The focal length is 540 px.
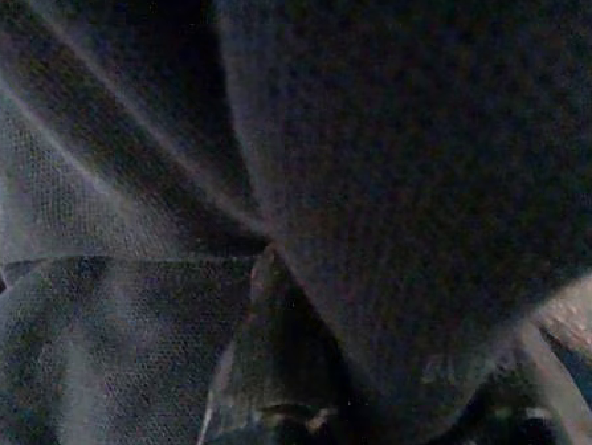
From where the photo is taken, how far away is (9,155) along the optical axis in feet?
0.347

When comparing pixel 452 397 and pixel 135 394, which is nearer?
pixel 452 397

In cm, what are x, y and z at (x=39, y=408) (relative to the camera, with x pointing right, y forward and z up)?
(-5.7, 11.5, -4.1)

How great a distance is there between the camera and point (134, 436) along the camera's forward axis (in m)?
0.104

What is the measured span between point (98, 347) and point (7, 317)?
0.98 inches

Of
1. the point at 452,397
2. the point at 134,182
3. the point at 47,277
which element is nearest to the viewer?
the point at 452,397

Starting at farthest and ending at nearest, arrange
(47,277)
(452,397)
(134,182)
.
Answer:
(47,277)
(134,182)
(452,397)

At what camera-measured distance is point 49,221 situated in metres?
0.107

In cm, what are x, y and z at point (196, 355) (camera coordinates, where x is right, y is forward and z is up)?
(-1.9, 10.0, -2.5)

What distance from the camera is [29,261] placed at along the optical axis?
0.115m

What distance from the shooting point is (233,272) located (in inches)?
3.79

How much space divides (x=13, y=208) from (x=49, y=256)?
0.013 metres

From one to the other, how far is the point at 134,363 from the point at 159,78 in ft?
0.217

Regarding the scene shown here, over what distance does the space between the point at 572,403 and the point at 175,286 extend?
0.223ft

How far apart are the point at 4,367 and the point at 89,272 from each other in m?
0.031

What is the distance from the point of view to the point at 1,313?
11.7 cm

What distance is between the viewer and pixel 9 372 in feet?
0.375

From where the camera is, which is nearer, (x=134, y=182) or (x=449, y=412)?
(x=449, y=412)

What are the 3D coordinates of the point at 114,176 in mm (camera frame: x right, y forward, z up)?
(-26, 78, 7)

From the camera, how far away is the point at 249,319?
6.6cm

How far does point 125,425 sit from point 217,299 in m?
0.033

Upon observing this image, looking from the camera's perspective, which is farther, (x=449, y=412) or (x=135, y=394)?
(x=135, y=394)

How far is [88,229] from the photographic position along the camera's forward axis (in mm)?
101
